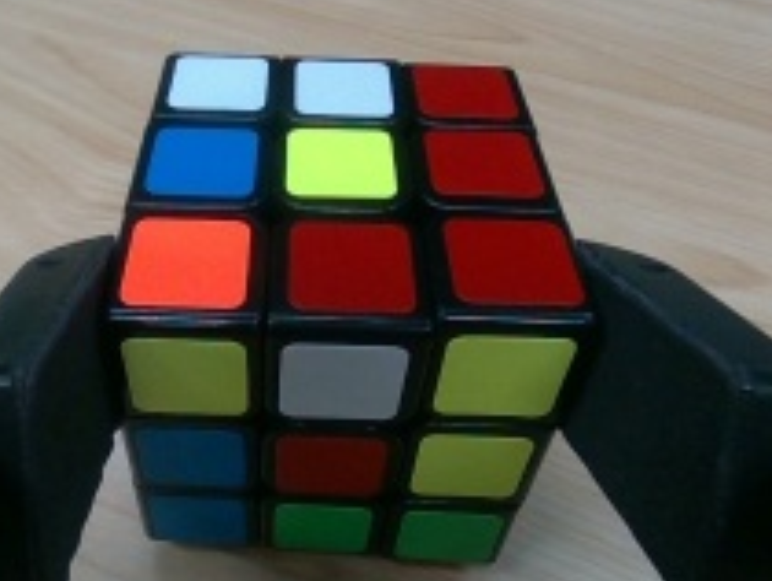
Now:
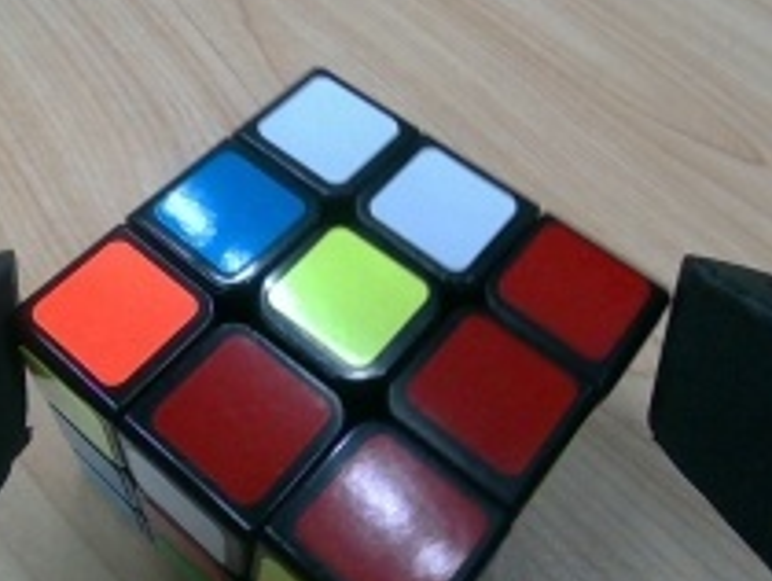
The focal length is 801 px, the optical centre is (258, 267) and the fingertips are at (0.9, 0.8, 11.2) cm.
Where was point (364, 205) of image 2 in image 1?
[293, 111]
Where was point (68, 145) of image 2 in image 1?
out of view
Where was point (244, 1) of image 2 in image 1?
[62, 49]
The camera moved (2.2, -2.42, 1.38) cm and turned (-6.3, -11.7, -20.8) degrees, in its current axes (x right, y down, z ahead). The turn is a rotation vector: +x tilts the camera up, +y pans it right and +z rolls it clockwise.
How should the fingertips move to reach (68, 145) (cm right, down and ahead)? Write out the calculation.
Match in image 1: out of view, so can't triangulate
Estimated depth ≈ 17.6 cm
Right of the camera = (x - centre x) × depth / focal length = (68 - 258) × 17.6 / 801 = -4.2 cm
Down from the camera = (y - centre y) × depth / focal length = (145 - 267) × 17.6 / 801 = -2.7 cm
Offset = (right, down, depth) - fingertips = (-4.2, -2.7, 17.6) - (0.9, 0.8, 11.2) = (-5.1, -3.5, 6.4) cm
Between the fingers? no
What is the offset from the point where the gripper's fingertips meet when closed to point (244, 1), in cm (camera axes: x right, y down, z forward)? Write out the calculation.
Match in image 1: (62, 49)
Lens distortion: small
With the camera's turn undone = (62, 49) rotated by (6.3, 11.7, 20.8) degrees = (329, -70)
Disparity in x = 329 - 244 = 85 px
Pixels from centre = 329 - 258 = 71 px
Depth = (focal length × move right - pixels from centre × move ahead) / disparity = (801 × 2.2 - 71 × 1.38) / 85 = (1762.2 - 97.98) / 85 = 1664.22 / 85 = 19.6 cm
Right of the camera = (x - centre x) × depth / focal length = (244 - 258) × 19.6 / 801 = -0.3 cm
Down from the camera = (y - centre y) × depth / focal length = (1 - 267) × 19.6 / 801 = -6.5 cm
Offset = (right, down, depth) - fingertips = (-0.3, -6.5, 19.6) - (0.9, 0.8, 11.2) = (-1.2, -7.3, 8.4) cm
Between the fingers? no
